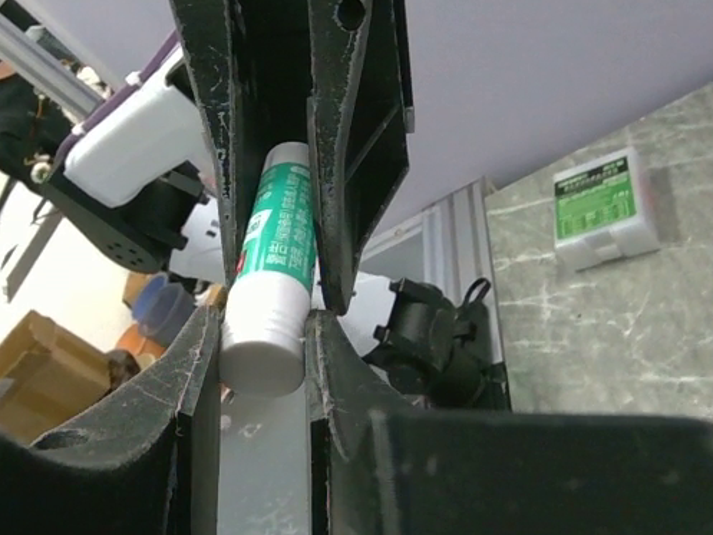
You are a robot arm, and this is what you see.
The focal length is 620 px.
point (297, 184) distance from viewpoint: 6.7 inches
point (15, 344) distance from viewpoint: 57.3 inches
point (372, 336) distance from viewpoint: 21.5 inches
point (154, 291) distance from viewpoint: 108.9 inches
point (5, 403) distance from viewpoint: 56.2 inches
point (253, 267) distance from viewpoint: 5.8 inches
